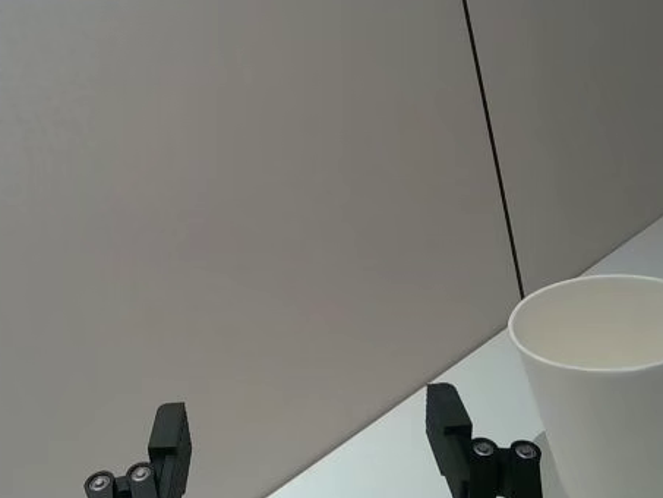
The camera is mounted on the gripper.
Question: What's the range from the camera to the grey wall at column 180, row 142? Report lengths in meters. No need to be exact.
Answer: 0.33 m.

Question: how far away is point column 439, row 303 from the camera in this shot
Report lengths in meters. No need to be exact.
Answer: 0.48 m.

Question: the depth at the cup at column 618, row 406? Report lengths in meters. No need to be exact.
Answer: 0.26 m.

Question: What distance separates point column 327, row 447 from the camera? Report lengths in meters. No need to be exact.
Answer: 0.43 m.

Question: Distance, point column 654, row 148 to the grey wall at column 180, row 142? Report lengths in meters. No need to be exact.
Answer: 0.52 m.

Question: the depth at point column 656, row 114? Report lengths in meters. No need to be exact.
Answer: 0.62 m.

